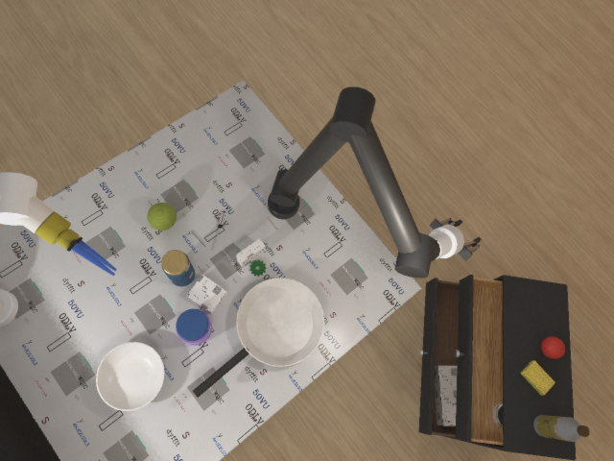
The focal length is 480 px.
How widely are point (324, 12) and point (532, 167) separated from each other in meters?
1.419

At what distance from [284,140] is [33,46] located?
1725 mm

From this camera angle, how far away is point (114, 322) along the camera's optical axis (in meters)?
1.311

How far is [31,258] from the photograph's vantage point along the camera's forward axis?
52.74 inches

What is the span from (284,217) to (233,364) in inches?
17.45

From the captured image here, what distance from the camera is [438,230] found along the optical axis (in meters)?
1.150

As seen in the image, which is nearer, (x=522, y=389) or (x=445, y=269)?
(x=522, y=389)

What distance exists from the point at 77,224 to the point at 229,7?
1765mm

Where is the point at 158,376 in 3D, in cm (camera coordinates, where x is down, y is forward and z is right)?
(38.0, 126.2, -38.8)

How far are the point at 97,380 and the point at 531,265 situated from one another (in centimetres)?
200.0

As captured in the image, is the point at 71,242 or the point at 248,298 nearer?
the point at 71,242

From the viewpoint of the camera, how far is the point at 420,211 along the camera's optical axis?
7.830 ft

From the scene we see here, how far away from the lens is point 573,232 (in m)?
2.440

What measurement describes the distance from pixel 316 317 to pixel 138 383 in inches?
19.72

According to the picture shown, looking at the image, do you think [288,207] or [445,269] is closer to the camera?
[288,207]

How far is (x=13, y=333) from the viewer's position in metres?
1.275

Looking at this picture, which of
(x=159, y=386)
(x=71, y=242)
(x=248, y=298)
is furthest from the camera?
(x=248, y=298)

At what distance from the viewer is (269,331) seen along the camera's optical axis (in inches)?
52.84

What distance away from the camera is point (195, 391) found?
3.966 ft

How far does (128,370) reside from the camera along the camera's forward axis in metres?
1.273

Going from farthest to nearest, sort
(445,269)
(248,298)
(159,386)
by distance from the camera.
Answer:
(445,269), (248,298), (159,386)

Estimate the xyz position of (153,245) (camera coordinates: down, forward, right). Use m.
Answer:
(0.043, 1.387, -0.443)

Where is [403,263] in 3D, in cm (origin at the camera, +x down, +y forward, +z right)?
(7.0, 101.5, 20.3)
